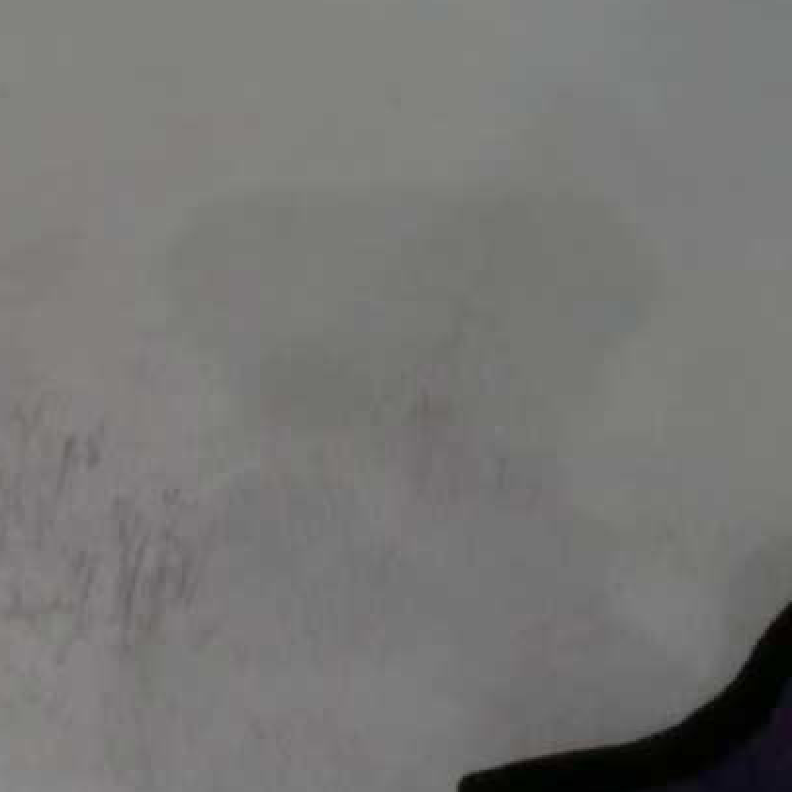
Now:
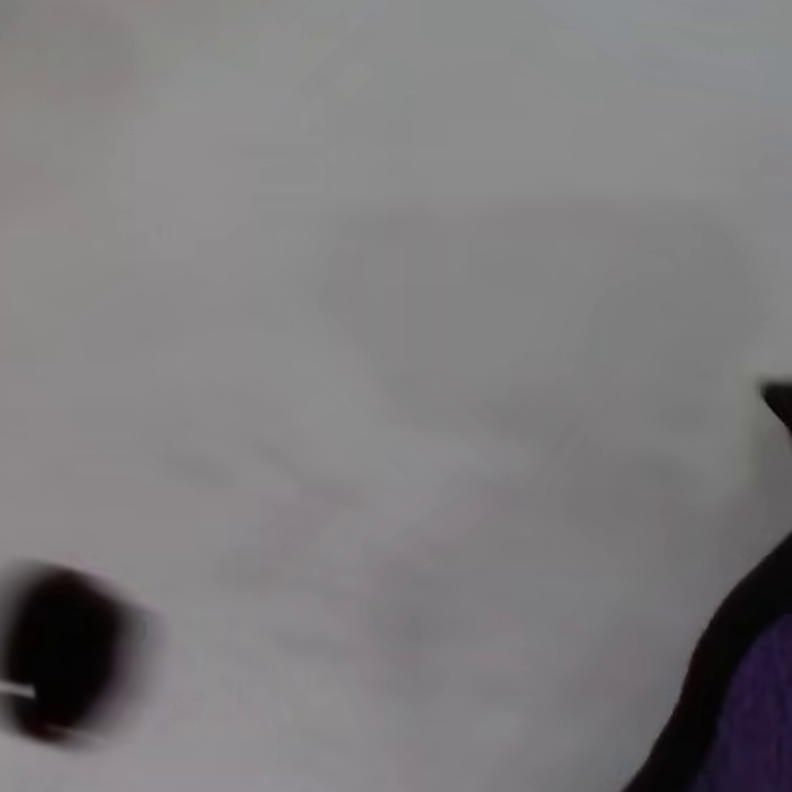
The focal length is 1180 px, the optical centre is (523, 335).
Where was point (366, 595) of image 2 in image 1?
[91, 557]
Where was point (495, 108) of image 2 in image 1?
[239, 43]
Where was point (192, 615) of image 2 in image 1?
out of view
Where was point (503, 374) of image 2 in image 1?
[243, 319]
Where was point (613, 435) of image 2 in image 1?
[358, 378]
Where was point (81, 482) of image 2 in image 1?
out of view
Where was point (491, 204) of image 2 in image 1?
[233, 142]
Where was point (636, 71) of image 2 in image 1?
[388, 6]
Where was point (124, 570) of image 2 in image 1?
out of view
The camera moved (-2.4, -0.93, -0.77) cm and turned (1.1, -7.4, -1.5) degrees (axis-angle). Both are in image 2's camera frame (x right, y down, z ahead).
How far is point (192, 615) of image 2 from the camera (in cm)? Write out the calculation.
Match in image 1: out of view, so can't triangulate
Depth ≈ 27.6 cm
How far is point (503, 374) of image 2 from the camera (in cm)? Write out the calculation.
Match in image 1: (243, 319)
Lens distortion: small
With the camera's turn undone = (243, 319) rotated by (-1.1, 7.4, 1.5) degrees = (400, 337)
Disparity in x = 400 - 503 = -103 px
Pixels from centre = 400 - 523 = -123 px
Depth = (focal length · move right - pixels from centre · move ahead) / disparity = (1180 · (-2.4) - (-123) · (-0.77)) / (-103) = (-2832 - 94.71) / (-103) = -2926.71 / (-103) = 28.4 cm
